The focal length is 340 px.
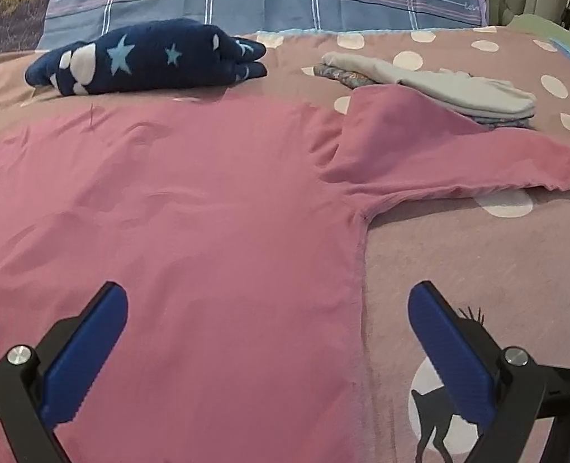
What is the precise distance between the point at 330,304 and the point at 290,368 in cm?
4.8

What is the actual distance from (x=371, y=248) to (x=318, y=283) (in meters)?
0.05

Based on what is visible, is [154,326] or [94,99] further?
[94,99]

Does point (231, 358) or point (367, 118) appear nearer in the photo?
point (231, 358)

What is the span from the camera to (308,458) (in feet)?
0.47

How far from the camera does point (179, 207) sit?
0.26m

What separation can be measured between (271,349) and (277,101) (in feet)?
0.93

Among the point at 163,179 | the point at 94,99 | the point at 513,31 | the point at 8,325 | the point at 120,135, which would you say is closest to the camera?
the point at 8,325

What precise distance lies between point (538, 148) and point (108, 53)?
556mm

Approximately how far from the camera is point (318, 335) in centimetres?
19.1

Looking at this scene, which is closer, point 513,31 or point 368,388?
point 368,388

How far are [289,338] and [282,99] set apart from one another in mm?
285

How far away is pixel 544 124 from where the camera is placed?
363 mm

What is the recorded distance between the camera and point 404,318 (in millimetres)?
204

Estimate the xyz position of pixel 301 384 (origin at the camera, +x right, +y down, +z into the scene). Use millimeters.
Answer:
(9, 83, 171)

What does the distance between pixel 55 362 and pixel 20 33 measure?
3.936 ft

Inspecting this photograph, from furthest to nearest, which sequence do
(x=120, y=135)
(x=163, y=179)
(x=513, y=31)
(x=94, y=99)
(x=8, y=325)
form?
(x=513, y=31) > (x=94, y=99) > (x=120, y=135) > (x=163, y=179) > (x=8, y=325)

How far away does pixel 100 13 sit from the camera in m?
0.74

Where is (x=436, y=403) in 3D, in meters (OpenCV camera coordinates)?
(0.089, 0.103, 0.169)

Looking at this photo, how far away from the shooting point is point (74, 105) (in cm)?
37.8

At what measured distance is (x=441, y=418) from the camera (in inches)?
6.42

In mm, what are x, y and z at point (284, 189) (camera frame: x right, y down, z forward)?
(-1, -33, 271)

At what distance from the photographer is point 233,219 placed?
0.25 metres
